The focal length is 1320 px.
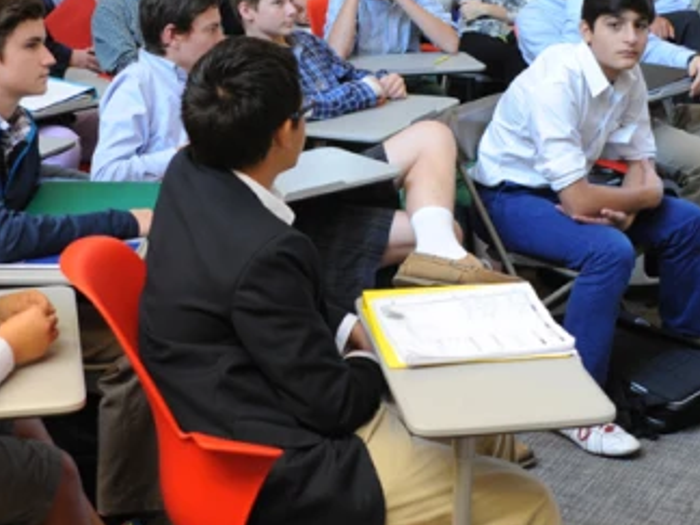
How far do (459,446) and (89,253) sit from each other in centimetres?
66

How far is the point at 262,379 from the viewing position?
2026 mm

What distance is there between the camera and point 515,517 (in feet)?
6.84

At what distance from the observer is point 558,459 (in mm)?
3464

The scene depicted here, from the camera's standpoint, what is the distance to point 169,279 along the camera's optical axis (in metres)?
2.03

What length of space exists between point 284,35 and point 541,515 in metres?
2.36

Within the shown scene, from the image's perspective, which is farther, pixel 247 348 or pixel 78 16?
pixel 78 16

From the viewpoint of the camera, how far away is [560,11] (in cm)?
485

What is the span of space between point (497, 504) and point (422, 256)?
1.28 m

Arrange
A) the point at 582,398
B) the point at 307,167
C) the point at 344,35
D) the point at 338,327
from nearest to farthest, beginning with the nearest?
the point at 582,398, the point at 338,327, the point at 307,167, the point at 344,35

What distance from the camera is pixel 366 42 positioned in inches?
203

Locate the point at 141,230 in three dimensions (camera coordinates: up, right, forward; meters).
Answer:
(0.07, -0.46, 2.88)

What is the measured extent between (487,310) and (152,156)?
4.93 ft

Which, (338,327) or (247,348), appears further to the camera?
(338,327)

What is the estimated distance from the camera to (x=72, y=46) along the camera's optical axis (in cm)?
541

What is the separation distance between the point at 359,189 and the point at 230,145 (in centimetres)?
159

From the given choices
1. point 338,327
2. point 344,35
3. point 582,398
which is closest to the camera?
point 582,398

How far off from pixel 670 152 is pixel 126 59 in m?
1.94

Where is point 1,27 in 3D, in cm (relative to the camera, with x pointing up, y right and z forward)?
(54, -79, 294)

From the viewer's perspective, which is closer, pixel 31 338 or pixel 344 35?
pixel 31 338

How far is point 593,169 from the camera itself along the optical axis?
12.7 feet

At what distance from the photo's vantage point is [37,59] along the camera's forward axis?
9.93ft

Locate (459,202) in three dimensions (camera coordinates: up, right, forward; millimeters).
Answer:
(181, 322, 3921)
